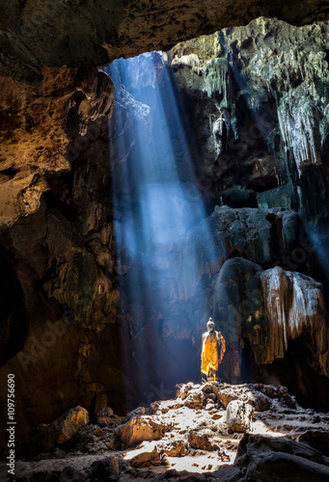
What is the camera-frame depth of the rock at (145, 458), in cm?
302.5
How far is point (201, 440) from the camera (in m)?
3.276
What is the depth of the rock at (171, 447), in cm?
323.9
